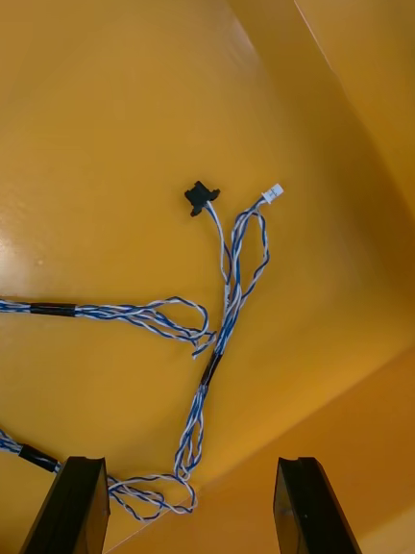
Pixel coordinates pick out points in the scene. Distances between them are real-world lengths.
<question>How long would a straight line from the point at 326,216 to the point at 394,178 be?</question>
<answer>about 3.5 cm</answer>
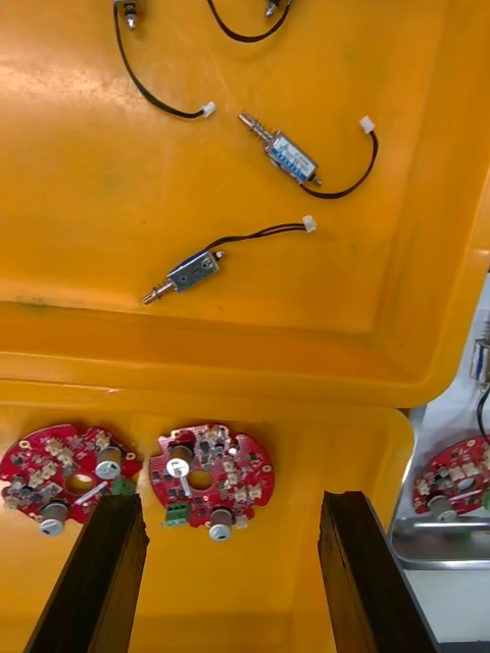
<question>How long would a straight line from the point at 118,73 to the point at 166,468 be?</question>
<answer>about 25.5 cm</answer>
